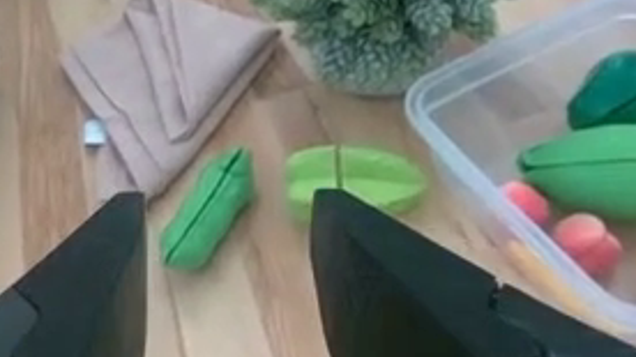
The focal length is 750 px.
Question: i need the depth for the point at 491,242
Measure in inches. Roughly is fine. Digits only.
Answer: 17

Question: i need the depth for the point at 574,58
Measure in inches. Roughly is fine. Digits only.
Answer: 20

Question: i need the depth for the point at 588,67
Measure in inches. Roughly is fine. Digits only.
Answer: 20

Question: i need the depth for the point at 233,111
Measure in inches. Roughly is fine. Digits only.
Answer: 21

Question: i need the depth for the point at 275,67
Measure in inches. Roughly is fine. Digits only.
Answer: 22

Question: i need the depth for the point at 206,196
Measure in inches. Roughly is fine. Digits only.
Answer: 17

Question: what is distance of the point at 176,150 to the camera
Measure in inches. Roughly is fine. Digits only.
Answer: 19

